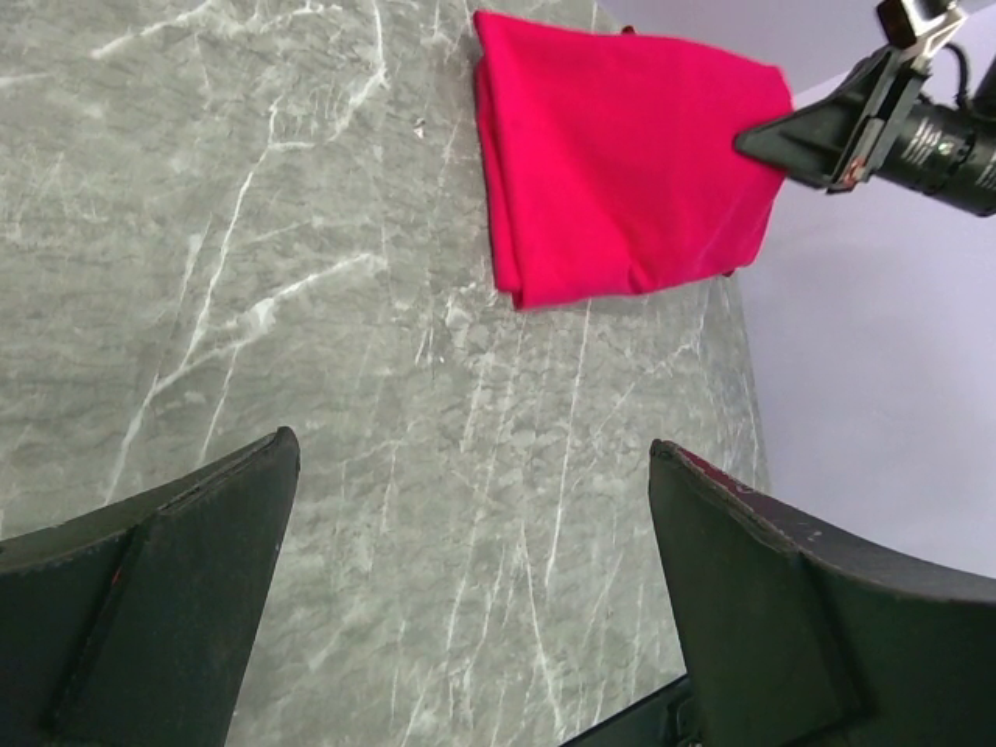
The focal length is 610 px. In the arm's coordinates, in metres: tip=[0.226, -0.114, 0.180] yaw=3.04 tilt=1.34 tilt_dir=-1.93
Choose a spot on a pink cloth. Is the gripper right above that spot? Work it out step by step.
Pink cloth: at (624, 193)
Spot straight below the gripper: (181, 505)
Offset right in the picture ≈ 0.263 m
Offset up in the picture ≈ 0.268 m
Picture right, in the arm's axes = (cos(yaw), sin(yaw)) = (cos(3.04), sin(3.04)) = (-0.995, 0.101)
Picture up, in the arm's axes = (-sin(yaw), cos(yaw)) = (-0.101, -0.995)
Move = offset right × picture right + offset up × picture up = 0.263 × (-0.995, 0.101) + 0.268 × (-0.101, -0.995) = (-0.289, -0.240) m
Target = tip + move = (0.226, -0.114) + (-0.289, -0.240) = (-0.063, -0.354) m
Length of the move = √((-0.289)² + (-0.240)²) = 0.376 m
Lined up (within 0.02 m)? 0.376 ≥ 0.02, so no
